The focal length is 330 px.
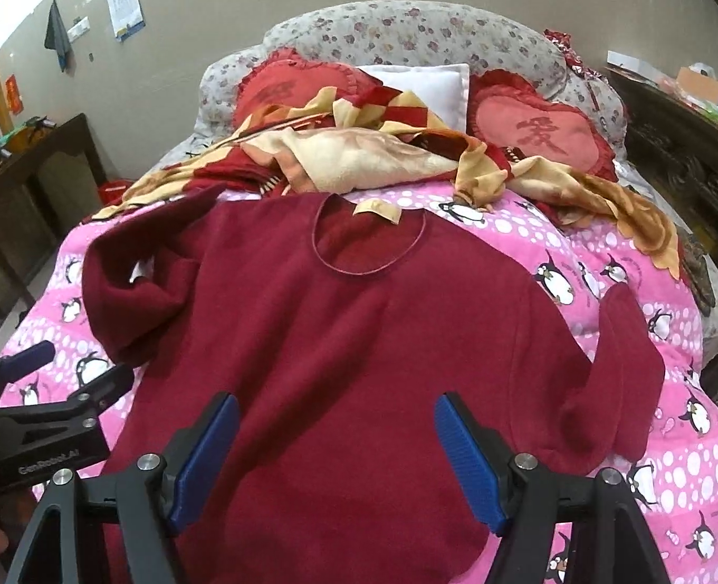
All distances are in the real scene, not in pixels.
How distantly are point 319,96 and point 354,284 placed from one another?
40.4 centimetres

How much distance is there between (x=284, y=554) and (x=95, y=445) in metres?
0.14

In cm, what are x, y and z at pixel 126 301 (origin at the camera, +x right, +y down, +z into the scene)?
(-19.1, 0.5, 21.9)

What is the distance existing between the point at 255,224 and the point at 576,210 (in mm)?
458

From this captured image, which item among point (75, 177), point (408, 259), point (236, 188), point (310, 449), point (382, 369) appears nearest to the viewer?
point (310, 449)

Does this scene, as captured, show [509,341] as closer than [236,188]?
Yes

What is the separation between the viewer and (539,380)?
0.23m

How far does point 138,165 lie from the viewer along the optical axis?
130.4cm

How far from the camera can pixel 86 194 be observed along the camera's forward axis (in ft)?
4.47

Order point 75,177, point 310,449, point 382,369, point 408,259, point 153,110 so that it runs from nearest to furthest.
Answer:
point 310,449, point 382,369, point 408,259, point 153,110, point 75,177

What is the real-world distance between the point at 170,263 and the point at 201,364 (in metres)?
0.12

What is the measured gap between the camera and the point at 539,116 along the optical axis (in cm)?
64.1

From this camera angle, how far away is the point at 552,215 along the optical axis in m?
0.42

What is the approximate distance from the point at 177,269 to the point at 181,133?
1.29 metres

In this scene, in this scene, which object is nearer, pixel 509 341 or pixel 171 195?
pixel 509 341

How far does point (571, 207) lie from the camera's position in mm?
415

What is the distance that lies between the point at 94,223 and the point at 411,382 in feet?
1.92

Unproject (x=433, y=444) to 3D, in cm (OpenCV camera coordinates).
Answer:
(5.3, 10.4, 20.2)

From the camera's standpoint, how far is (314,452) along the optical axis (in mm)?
203

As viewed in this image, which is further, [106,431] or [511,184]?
[511,184]

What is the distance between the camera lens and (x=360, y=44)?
68.7cm

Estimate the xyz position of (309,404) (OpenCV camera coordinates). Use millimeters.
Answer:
(-35, 81, 221)

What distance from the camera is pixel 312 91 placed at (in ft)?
2.00
